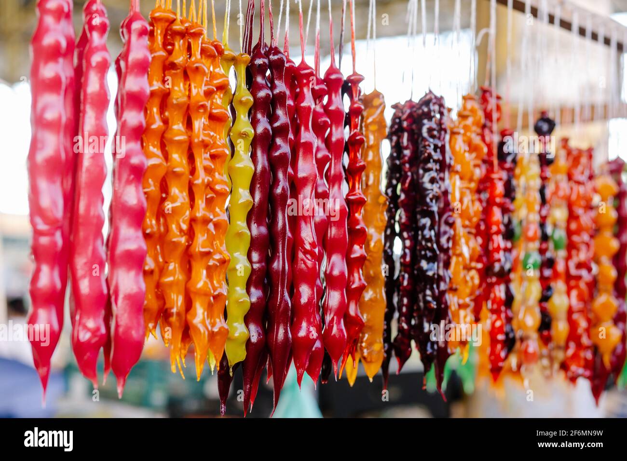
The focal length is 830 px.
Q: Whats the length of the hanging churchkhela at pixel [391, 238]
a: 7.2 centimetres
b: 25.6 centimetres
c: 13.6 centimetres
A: b
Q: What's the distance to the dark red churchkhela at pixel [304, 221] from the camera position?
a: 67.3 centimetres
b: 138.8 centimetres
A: a
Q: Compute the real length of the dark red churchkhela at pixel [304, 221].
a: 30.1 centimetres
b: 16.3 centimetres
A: a
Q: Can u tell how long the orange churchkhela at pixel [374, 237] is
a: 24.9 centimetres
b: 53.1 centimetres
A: a
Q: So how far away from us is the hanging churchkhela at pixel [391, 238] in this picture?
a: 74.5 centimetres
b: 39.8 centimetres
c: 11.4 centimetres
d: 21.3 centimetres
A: a
